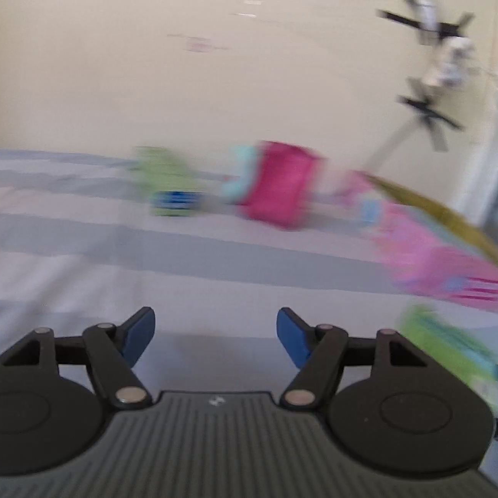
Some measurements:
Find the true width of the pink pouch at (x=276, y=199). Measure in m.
0.057 m

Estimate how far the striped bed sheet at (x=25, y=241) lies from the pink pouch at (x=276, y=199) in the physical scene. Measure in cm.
25.9 cm

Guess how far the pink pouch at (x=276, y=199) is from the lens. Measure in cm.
31.1 cm

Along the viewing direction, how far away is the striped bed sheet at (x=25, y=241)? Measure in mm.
210 mm

